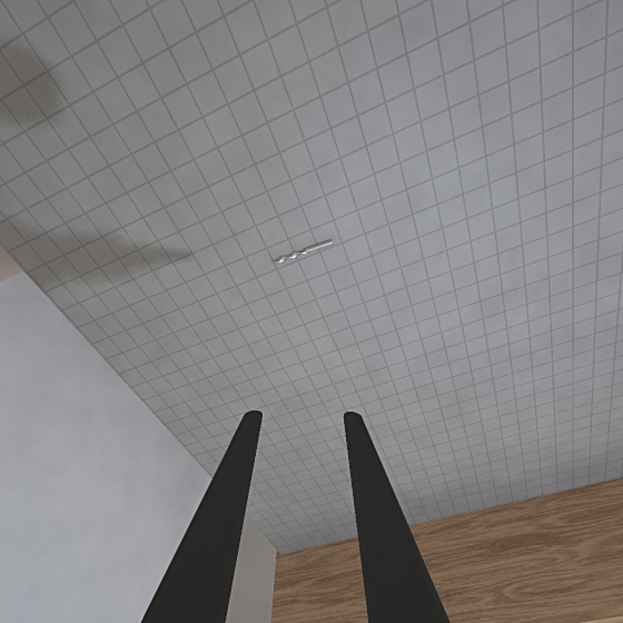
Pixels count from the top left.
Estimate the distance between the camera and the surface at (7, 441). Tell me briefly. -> Around 43.5 cm.
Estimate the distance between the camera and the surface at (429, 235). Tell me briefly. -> Around 32.0 cm.
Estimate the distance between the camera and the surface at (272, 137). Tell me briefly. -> Around 27.6 cm.
